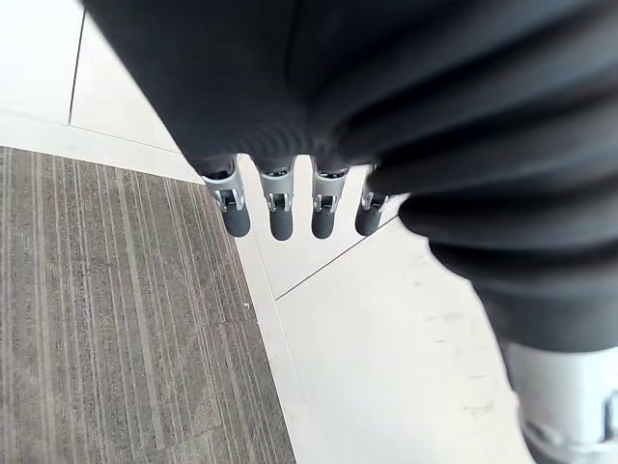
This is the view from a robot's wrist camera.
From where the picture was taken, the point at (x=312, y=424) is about 62.2 centimeters away.
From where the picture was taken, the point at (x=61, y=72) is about 47.7 centimeters away.
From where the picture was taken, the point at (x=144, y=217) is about 66.4 centimeters away.
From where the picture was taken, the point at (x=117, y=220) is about 62.1 centimeters away.
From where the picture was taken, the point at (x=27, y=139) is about 55.4 centimeters away.
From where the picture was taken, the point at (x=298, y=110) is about 7.0 centimeters away.
